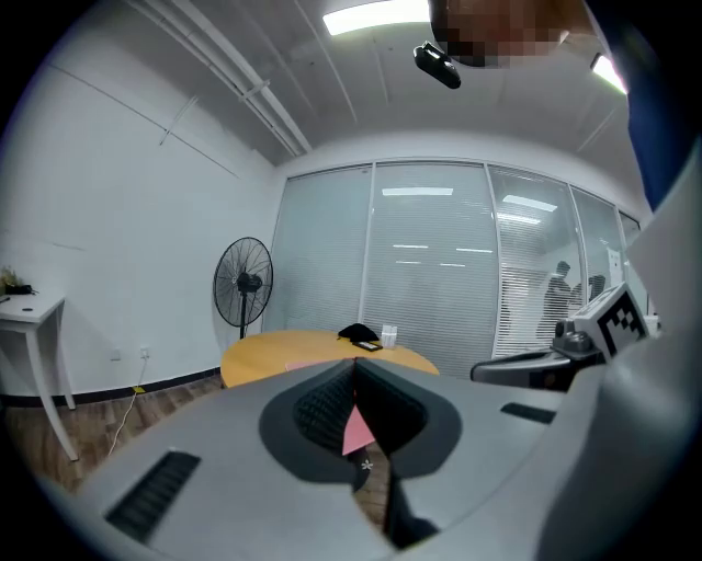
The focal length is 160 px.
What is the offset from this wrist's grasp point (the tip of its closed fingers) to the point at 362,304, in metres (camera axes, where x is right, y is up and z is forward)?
(0.085, -0.124, 1.170)

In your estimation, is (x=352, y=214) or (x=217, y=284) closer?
(x=217, y=284)

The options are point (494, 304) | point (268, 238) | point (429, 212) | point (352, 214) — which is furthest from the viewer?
point (268, 238)

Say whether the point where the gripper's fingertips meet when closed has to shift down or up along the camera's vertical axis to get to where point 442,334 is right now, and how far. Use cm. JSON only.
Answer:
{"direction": "down", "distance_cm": 33.3}

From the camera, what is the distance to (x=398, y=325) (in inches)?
46.60

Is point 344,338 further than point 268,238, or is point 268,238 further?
point 268,238

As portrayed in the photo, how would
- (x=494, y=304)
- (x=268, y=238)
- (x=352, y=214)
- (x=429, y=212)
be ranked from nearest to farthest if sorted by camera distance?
(x=494, y=304) → (x=429, y=212) → (x=352, y=214) → (x=268, y=238)

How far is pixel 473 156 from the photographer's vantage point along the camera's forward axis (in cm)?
107.9

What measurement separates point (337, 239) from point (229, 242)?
3.334 feet

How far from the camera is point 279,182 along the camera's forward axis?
167.7 centimetres

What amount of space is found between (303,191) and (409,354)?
1.75m

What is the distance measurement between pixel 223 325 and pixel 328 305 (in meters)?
1.04

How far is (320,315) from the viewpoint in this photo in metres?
1.38

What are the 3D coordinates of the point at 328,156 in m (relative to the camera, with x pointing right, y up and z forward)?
(-0.237, 1.352, 1.525)

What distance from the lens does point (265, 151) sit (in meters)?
1.53

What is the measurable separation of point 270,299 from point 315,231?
0.80 meters

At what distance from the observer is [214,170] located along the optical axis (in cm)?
105.1

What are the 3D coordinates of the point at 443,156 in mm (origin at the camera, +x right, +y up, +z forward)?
(838, 1133, 1164)

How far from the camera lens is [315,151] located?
5.205 ft

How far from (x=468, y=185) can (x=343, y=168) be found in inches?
45.79

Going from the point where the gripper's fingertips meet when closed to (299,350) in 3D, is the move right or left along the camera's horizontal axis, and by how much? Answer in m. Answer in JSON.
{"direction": "left", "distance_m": 0.249}

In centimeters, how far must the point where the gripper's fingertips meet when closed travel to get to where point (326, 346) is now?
80.6

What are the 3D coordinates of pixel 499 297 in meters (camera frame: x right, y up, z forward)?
(1.079, -0.116, 0.959)

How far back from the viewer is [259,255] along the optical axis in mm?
1287

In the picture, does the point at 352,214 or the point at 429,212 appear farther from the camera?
the point at 352,214

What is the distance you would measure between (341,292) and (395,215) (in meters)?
0.77

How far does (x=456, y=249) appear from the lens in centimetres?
110.5
